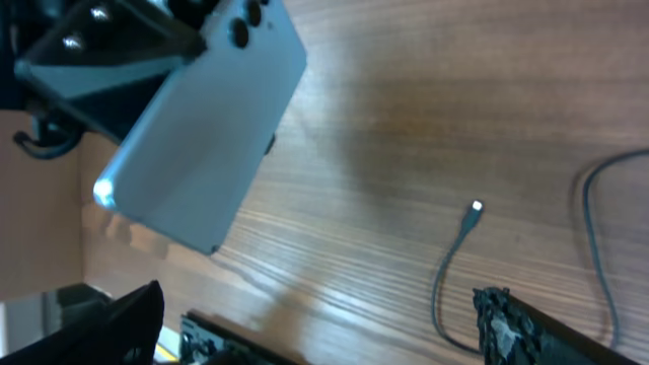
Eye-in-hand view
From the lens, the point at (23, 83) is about 204 mm away.
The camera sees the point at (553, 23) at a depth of 305 mm.
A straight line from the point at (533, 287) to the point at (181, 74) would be 367 mm long.
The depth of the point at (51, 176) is 734 mm.
